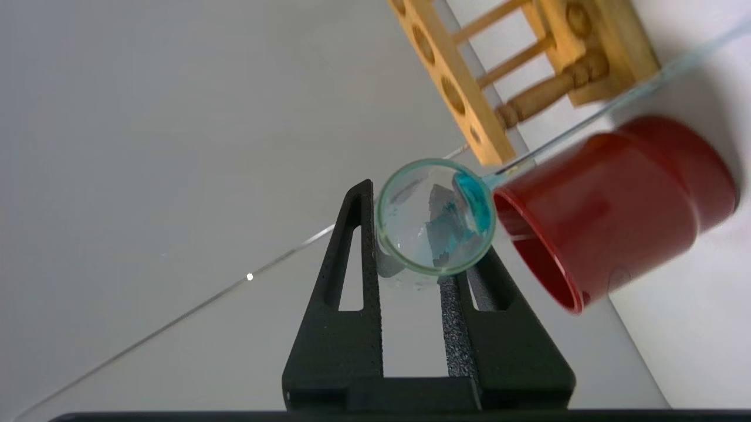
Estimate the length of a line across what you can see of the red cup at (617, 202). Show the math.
Real span ≈ 7.1 cm
Edge pixels: (583, 143), (655, 266)
Span in pixels = √((655 - 583)² + (266 - 143)²) = 143 px
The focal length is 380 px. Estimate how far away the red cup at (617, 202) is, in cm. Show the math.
Distance = focal length × real span / span in pixels = 380 × 7.1 / 143 = 18.9 cm
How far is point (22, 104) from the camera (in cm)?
39.2
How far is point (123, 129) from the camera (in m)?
0.399
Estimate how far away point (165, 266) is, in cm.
42.4
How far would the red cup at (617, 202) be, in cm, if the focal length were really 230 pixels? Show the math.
Distance = focal length × real span / span in pixels = 230 × 7.1 / 143 = 11.4 cm
